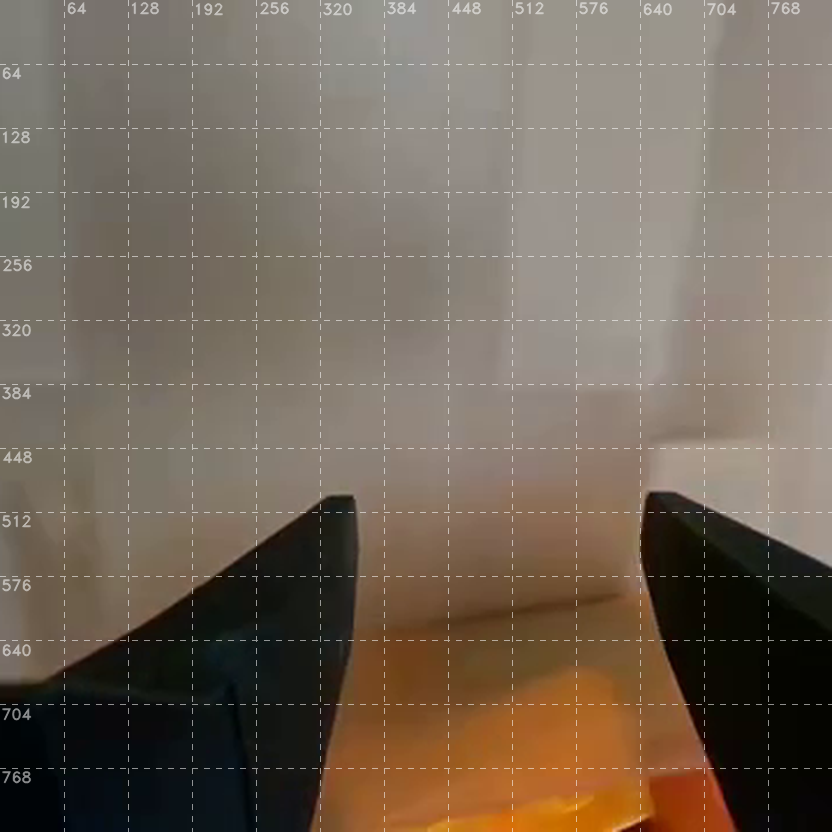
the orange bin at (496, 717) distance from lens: 0.17 metres.
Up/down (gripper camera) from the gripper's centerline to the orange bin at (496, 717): Down.
